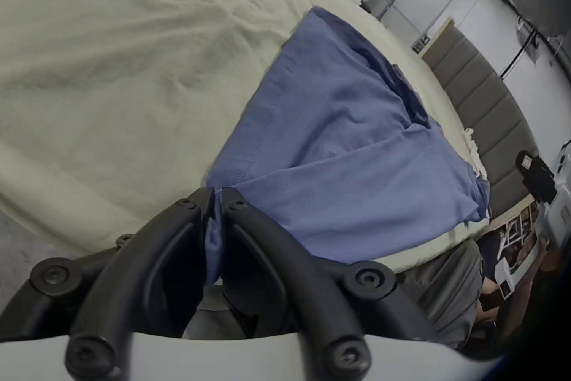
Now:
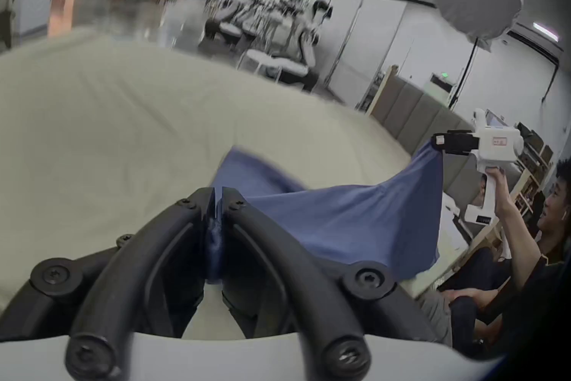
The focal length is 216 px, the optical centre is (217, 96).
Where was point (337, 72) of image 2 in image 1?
[388, 14]
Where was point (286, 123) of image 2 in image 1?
[354, 21]
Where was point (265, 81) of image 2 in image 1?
out of view
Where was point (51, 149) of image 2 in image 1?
out of view
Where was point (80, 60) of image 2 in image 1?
out of view
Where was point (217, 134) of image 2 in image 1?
out of view
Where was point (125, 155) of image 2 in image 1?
out of view
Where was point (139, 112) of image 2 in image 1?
out of view
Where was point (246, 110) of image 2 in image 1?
out of view
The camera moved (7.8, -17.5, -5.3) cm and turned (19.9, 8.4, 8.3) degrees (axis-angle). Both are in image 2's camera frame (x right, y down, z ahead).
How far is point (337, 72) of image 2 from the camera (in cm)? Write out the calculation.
Same point in image 1: (388, 14)
Lens distortion: too large to triangulate
Depth by eye ≈ 335.3 cm
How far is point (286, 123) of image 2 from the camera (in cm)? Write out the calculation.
Same point in image 1: (354, 21)
Lens distortion: too large to triangulate
Depth by eye ≈ 76.3 cm
